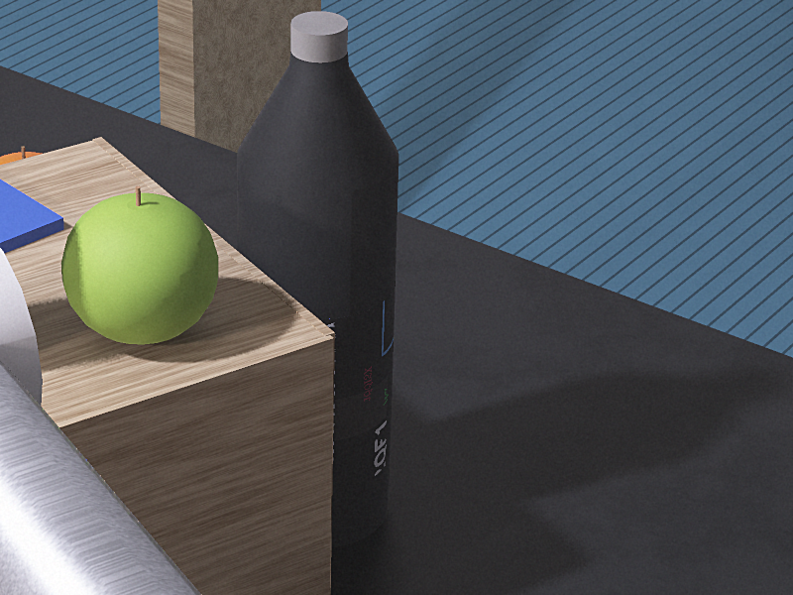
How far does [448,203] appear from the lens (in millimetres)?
3518

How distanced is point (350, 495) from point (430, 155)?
2.247 m

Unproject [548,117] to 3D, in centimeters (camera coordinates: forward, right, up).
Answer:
(375.7, 23.0, 27.2)

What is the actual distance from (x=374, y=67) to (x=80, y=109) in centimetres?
200.8

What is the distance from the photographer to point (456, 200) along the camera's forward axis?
352.6 cm

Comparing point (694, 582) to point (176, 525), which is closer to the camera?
point (176, 525)

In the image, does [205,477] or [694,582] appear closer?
[205,477]

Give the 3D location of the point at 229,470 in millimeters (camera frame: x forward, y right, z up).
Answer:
(1283, -86, -89)

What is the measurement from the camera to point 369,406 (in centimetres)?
139.7

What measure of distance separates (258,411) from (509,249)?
2.151m

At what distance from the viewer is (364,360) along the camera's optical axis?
137.8 cm

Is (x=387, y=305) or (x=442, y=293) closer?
(x=387, y=305)

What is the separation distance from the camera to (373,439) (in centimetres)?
141.2

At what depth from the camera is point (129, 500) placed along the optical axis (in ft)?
4.109

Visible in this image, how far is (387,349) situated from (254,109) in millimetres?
1614

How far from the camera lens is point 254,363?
1260mm

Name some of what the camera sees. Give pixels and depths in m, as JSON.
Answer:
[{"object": "bottle", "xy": [331, 245], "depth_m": 1.330}]

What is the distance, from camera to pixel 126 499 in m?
1.251
